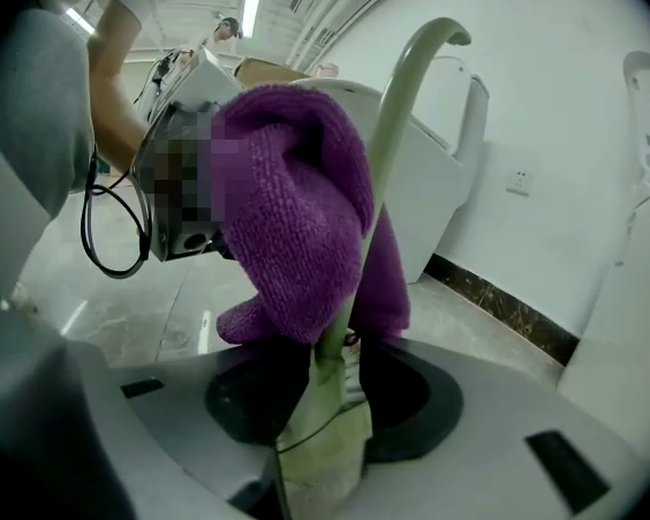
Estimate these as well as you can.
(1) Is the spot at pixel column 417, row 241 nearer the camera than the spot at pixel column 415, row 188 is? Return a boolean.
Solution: false
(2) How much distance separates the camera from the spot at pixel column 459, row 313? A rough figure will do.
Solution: around 42cm
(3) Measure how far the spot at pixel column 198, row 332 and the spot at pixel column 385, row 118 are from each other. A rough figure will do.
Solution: around 30cm
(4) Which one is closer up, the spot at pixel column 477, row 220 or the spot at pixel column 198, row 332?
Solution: the spot at pixel column 198, row 332
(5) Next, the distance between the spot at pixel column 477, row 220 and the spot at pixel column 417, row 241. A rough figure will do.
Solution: around 30cm
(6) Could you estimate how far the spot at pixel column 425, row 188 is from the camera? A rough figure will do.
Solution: around 36cm
